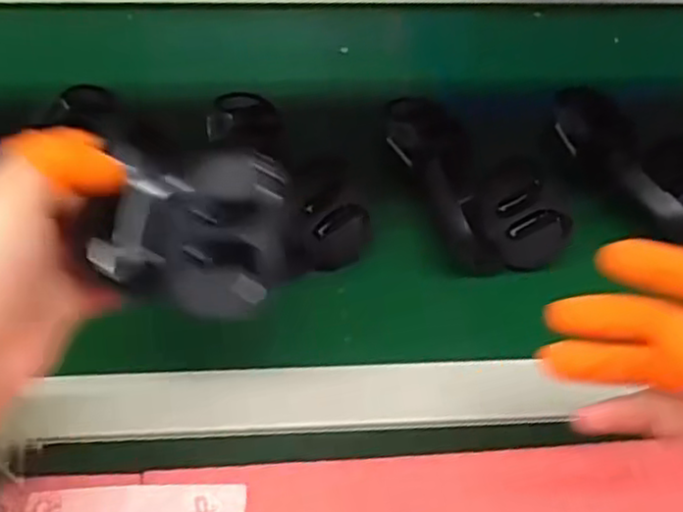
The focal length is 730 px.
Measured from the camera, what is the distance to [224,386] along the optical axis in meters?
0.423

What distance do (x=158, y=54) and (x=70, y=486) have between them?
0.405 meters

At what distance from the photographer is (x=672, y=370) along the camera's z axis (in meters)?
0.282

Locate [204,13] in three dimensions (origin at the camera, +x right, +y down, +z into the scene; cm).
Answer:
(-13.4, -23.8, 71.1)

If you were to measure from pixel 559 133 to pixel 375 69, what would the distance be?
179 mm

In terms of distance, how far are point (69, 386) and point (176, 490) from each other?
8.1 centimetres

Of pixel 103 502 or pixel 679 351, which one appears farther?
pixel 103 502

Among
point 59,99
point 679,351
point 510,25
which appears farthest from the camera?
point 510,25

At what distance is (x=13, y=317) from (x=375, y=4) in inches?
21.31

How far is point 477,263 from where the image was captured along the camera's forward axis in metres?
0.493

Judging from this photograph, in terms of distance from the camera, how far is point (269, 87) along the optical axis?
0.633 m

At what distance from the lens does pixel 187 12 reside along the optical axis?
712 mm

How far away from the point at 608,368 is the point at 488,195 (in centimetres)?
26.7

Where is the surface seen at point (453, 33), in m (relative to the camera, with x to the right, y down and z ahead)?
(0.108, -0.213, 0.695)

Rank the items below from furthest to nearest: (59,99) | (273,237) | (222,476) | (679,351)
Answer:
(59,99), (222,476), (273,237), (679,351)

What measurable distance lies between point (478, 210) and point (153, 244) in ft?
0.814

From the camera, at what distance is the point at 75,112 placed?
0.569m

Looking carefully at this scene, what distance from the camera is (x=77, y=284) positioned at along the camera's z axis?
330mm

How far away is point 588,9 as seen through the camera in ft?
2.401

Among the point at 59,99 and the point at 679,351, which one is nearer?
the point at 679,351

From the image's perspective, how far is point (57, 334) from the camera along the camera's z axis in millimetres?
322

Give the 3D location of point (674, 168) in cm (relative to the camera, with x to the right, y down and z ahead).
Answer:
(25.8, -6.8, 56.1)

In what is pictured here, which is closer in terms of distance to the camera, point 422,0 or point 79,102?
point 79,102
